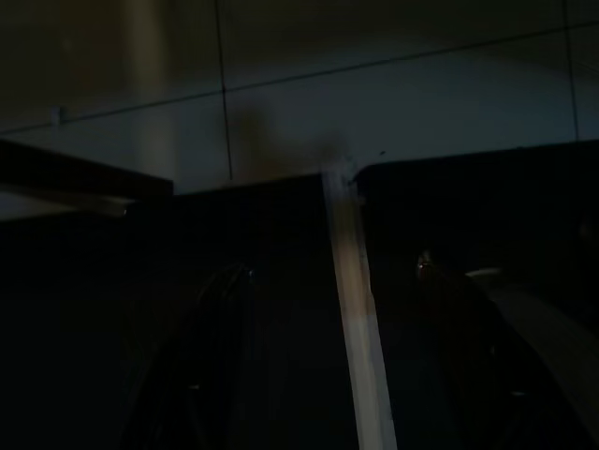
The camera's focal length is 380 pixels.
In this image, the depth of the surface at x=560, y=74 is roughly 618 mm.
The z-distance from the camera to the surface at x=236, y=78 is 740 mm.
Of the surface at x=22, y=129 and the surface at x=413, y=126, the one in front from the camera's view is the surface at x=413, y=126.
The surface at x=22, y=129 and the surface at x=413, y=126 sit about 844 mm from each other.
By my estimate, the surface at x=338, y=205 is 679 mm from the camera.
The camera sees the surface at x=343, y=191 at a depth of 678 mm.
The camera sees the surface at x=563, y=123 at a depth of 612 mm.
The surface at x=338, y=205 and the surface at x=560, y=74 sit about 422 mm from each other.
